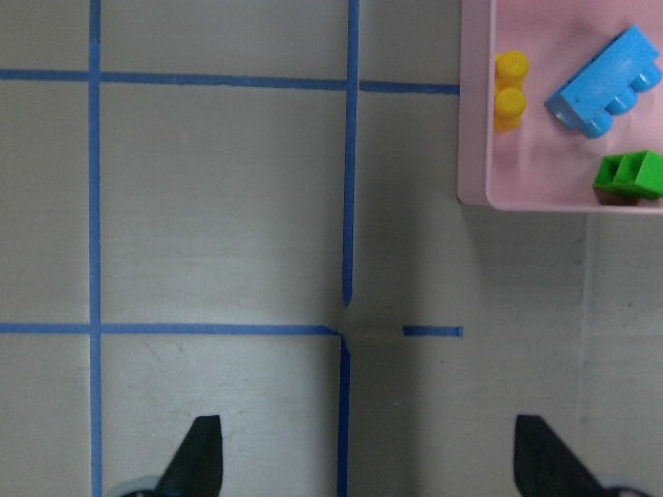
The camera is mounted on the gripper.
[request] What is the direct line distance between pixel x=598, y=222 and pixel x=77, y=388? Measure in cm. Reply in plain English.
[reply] About 53.4 centimetres apart.
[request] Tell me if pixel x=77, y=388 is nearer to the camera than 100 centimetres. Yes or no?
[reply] Yes
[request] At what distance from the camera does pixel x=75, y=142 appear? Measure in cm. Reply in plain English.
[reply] About 44.7 centimetres.
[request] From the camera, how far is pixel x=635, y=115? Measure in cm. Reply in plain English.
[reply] Looks like 46.7 centimetres.
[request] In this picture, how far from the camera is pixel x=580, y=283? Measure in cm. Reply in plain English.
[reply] I'd say 47.9 centimetres.
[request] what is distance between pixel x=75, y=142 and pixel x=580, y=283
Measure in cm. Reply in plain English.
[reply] roughly 50.6 centimetres
